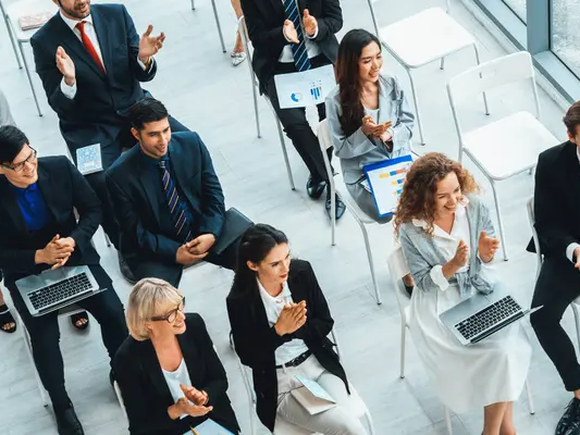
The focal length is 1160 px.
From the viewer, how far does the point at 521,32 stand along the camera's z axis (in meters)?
7.81

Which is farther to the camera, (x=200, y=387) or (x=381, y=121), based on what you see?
(x=381, y=121)

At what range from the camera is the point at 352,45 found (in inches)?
238

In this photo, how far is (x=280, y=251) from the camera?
5.12 metres

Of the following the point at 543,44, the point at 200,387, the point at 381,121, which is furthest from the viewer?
the point at 543,44

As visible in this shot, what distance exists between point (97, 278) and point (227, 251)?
26.9 inches

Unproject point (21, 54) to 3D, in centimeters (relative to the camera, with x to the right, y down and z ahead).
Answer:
(-192, -116, 828)

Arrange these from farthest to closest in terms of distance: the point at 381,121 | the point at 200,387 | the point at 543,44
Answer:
the point at 543,44 > the point at 381,121 > the point at 200,387

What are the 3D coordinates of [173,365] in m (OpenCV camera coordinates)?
(-0.52, 0.66, 5.18)

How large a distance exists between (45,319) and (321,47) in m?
2.35

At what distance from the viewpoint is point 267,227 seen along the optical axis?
5179mm

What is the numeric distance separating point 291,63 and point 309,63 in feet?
0.36

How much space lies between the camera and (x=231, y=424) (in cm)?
532

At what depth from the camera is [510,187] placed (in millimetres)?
6869

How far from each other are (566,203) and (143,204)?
2.11 meters

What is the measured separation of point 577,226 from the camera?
5.55 m

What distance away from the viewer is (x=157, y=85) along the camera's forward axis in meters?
8.11

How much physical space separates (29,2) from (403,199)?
3625mm

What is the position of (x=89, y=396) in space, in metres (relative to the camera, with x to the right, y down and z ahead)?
(-1.06, 0.95, 6.13)

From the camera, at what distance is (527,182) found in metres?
6.88

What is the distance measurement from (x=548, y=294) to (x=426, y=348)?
647 millimetres

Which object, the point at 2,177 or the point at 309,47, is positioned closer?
the point at 2,177

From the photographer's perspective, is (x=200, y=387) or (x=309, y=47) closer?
(x=200, y=387)
